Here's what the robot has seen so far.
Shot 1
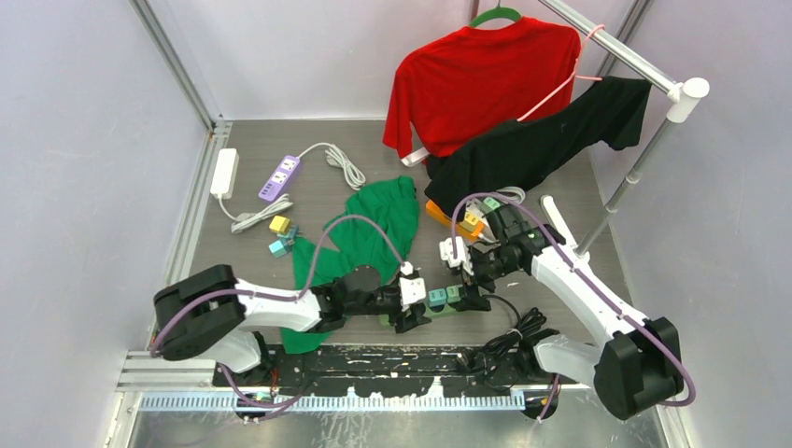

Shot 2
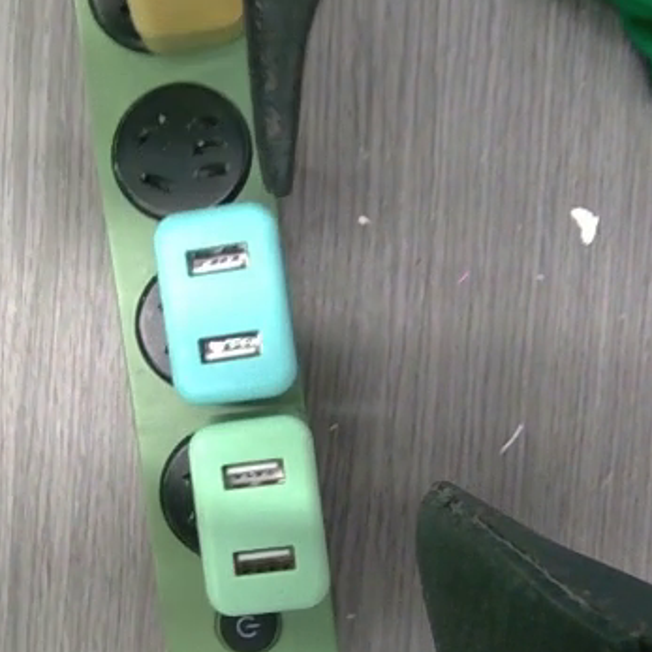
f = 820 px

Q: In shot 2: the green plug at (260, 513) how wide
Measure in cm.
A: I'd estimate 2.5 cm.
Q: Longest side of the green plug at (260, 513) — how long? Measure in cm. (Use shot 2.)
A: 4.0 cm end to end.
